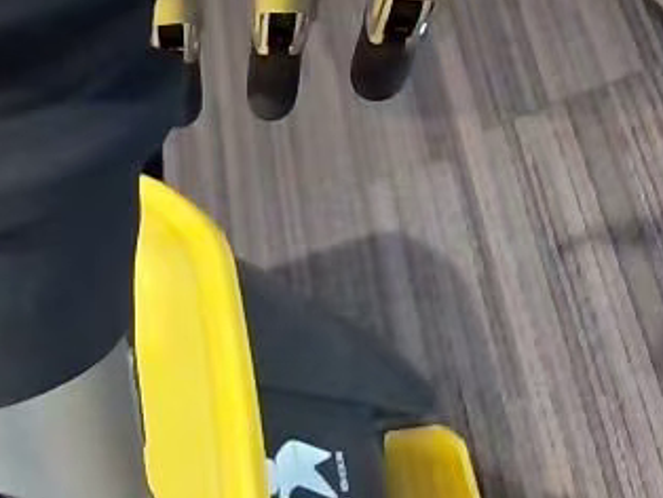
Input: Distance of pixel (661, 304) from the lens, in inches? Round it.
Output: 23 in
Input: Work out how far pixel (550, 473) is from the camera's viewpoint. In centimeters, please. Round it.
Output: 57 cm
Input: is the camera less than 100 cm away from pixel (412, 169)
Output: Yes
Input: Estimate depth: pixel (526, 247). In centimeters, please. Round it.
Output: 63 cm
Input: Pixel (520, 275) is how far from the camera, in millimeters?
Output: 621 mm
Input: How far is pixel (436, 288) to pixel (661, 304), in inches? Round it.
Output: 7 in
